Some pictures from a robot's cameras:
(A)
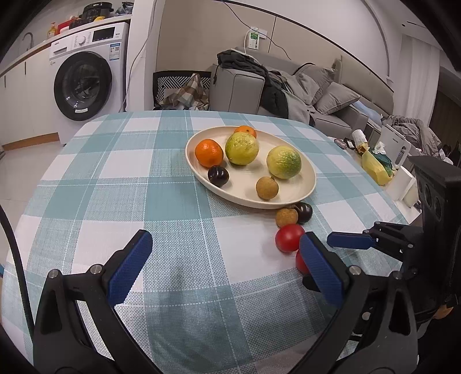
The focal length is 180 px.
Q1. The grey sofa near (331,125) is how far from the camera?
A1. 55.3 inches.

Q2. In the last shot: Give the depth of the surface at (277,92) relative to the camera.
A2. Its depth is about 47.0 inches.

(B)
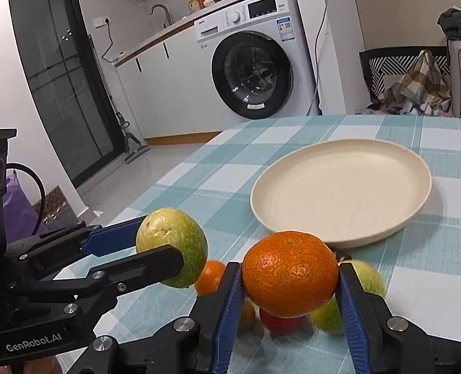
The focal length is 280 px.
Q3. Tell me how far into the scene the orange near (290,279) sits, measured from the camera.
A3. The orange near (290,279) sits about 3.9 inches away.

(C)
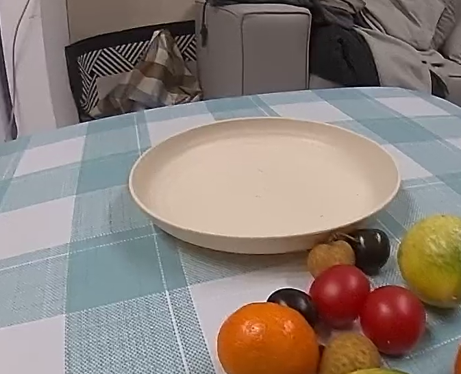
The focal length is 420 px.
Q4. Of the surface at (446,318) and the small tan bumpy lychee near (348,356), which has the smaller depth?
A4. The small tan bumpy lychee near (348,356) is nearer.

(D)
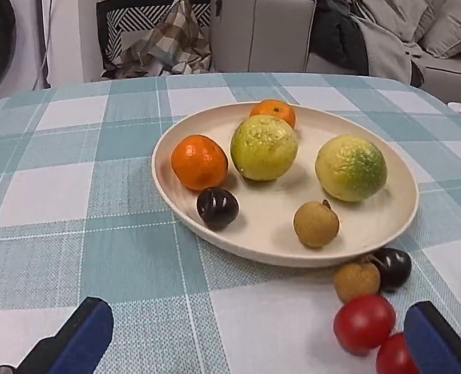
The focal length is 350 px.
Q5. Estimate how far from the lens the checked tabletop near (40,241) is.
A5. I'd estimate 10.2 inches.

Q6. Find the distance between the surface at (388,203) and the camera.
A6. About 12.1 inches.

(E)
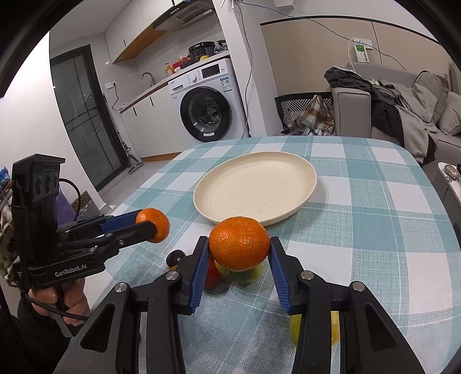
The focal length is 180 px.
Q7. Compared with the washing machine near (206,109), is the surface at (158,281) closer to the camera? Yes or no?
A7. yes

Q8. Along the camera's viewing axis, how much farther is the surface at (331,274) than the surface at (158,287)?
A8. 3.0 inches, approximately.

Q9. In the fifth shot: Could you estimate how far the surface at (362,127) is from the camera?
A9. I'd say 27.1 inches.

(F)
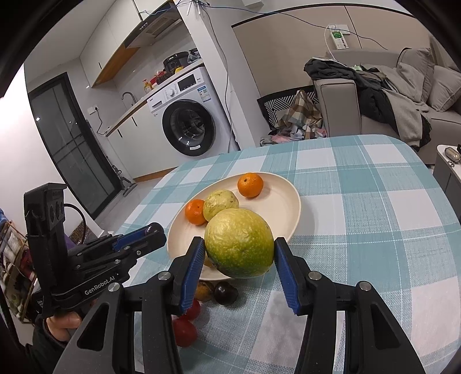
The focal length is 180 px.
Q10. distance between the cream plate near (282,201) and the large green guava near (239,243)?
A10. Close to 6.2 inches.

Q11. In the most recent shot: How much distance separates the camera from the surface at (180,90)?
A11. Maybe 44.9 inches.

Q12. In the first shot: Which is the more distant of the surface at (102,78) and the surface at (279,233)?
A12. That's the surface at (102,78).

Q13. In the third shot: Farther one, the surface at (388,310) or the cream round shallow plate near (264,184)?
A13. The cream round shallow plate near (264,184) is farther.

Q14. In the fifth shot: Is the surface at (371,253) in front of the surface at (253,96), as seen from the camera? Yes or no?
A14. yes

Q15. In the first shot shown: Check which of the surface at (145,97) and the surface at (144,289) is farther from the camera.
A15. My answer is the surface at (145,97).

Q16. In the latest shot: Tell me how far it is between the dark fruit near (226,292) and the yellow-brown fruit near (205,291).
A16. About 0.9 inches apart.

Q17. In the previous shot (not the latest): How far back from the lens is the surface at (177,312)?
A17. About 2.5 inches.

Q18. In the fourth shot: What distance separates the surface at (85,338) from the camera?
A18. It's about 3.6 inches away.

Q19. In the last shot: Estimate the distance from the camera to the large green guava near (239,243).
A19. Around 4.0 inches.

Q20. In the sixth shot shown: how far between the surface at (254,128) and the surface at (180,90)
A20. Looks like 26.6 inches.

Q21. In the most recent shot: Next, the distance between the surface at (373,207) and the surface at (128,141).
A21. ~92.6 inches

